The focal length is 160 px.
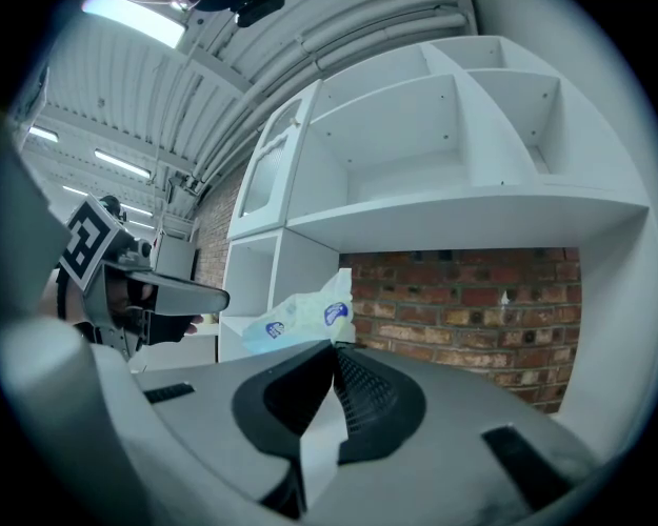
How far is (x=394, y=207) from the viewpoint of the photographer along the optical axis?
0.198 metres

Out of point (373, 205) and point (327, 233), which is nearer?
point (373, 205)

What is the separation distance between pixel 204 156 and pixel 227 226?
1.107 m

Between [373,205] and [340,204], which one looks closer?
[373,205]

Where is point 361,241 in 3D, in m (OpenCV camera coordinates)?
(0.076, -0.051, 0.365)

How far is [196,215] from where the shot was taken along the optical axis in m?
2.676

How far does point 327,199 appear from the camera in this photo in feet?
1.442

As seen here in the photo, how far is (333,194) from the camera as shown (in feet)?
1.515

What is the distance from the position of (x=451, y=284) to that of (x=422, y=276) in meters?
0.084

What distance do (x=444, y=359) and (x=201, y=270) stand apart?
228.4 centimetres

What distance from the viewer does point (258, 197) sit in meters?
0.419

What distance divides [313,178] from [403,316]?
18.27 inches

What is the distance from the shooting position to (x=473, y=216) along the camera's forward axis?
0.569 feet

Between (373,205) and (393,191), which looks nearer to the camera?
(373,205)

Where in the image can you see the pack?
(301,307)

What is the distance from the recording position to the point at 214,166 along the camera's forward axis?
63.61 inches

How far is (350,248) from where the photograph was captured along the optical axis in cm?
44.1

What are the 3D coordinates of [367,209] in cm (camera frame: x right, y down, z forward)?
(5.5, -7.6, 21.5)
